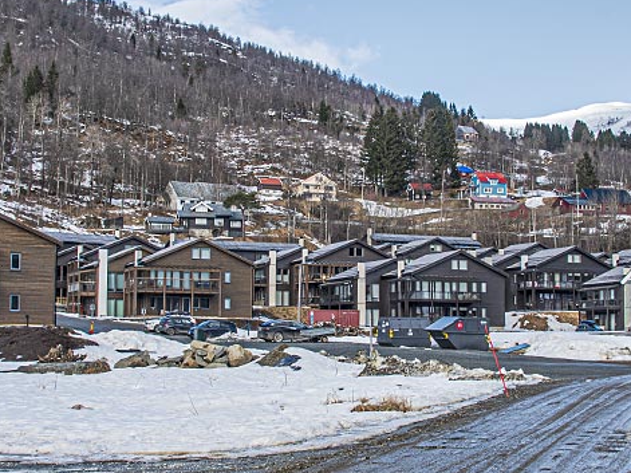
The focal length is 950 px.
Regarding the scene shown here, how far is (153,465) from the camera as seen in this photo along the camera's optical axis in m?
14.0

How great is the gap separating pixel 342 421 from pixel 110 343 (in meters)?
27.8

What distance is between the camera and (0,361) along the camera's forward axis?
37.3 metres

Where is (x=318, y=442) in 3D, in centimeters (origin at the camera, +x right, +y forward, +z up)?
(6, 1639, -356)

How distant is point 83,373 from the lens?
3070cm

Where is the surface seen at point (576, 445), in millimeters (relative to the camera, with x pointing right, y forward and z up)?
(4184, 15046, -3346)

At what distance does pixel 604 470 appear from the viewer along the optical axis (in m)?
12.4

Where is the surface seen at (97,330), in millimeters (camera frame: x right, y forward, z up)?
(-13789, 60588, -5948)

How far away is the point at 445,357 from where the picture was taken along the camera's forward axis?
144 feet

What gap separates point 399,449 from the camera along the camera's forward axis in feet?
49.7

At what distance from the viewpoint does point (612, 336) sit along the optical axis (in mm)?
61920

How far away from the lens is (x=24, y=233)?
6372cm

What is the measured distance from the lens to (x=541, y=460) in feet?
44.3
